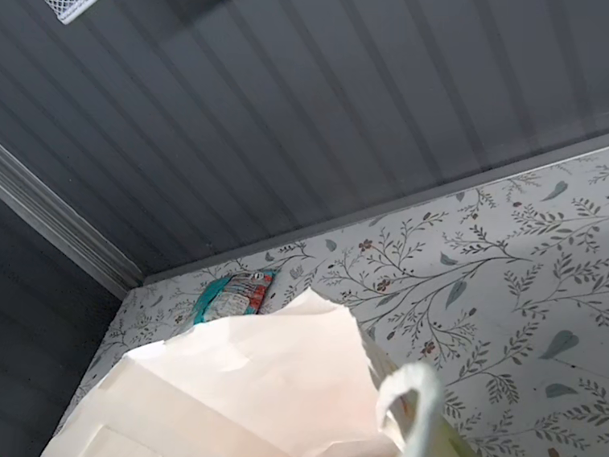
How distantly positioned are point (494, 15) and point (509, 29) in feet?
0.063

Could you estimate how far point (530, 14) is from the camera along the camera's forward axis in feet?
1.680

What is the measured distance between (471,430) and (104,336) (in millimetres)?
719

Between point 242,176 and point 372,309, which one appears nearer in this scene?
point 372,309

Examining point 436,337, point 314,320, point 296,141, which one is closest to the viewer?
point 314,320

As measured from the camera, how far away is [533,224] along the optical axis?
0.516 meters

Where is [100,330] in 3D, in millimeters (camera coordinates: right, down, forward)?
(-352, 171, 945)

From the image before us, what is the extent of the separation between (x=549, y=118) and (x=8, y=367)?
2.615ft

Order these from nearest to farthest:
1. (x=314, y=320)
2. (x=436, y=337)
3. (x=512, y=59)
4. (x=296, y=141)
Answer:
(x=314, y=320) → (x=436, y=337) → (x=512, y=59) → (x=296, y=141)

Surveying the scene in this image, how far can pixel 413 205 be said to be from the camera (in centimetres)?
64.5

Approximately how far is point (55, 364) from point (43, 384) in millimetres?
36

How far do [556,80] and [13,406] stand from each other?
0.825 meters

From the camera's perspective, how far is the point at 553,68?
0.538 m

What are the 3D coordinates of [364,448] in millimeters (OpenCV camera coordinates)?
(35, 120, 300)

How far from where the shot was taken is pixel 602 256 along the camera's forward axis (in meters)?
0.448

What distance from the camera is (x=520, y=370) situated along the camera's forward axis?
42.1 cm

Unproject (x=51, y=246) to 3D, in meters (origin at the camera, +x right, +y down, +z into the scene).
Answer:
(-0.412, 0.034, 0.910)

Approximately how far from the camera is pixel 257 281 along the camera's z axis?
695mm

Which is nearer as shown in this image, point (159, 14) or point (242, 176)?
point (159, 14)

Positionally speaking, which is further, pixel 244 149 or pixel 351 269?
pixel 244 149

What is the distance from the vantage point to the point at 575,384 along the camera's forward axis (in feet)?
1.268

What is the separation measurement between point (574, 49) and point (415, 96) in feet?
0.519

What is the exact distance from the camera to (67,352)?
2.908 feet
